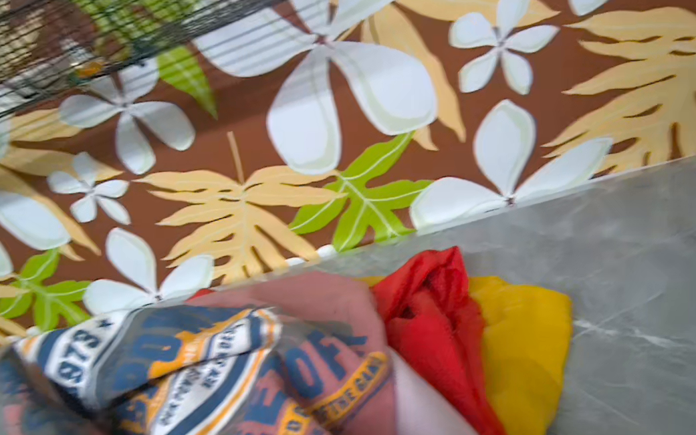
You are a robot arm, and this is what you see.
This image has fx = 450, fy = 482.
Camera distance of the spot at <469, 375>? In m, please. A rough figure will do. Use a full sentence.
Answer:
Relative to the camera, the spot at <469, 375> sits at a depth of 0.27m.
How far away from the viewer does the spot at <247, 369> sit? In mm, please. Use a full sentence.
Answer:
Seen from the camera, the spot at <247, 369> lies at a depth of 215mm.
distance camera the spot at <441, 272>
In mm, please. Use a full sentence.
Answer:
Looking through the camera, the spot at <441, 272> is about 386mm away.
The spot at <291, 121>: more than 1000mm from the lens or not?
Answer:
no
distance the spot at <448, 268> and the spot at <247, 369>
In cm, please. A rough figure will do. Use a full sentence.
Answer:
Measured in 3D, the distance from the spot at <448, 268> to the spot at <247, 369> is 23cm.
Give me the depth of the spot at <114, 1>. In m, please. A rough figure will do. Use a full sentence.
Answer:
Relative to the camera, the spot at <114, 1> sits at a depth of 0.47m.
